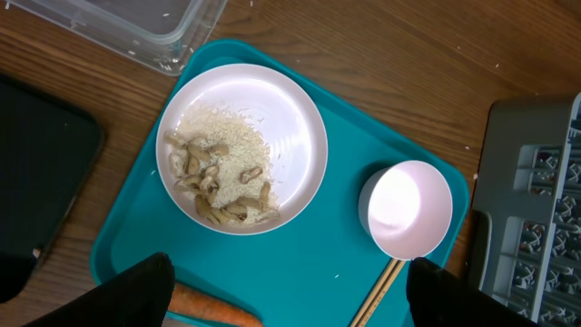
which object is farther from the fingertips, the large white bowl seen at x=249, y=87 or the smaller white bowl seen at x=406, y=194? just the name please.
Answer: the smaller white bowl
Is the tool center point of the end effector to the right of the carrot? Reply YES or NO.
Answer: YES
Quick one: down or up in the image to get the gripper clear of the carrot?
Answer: up
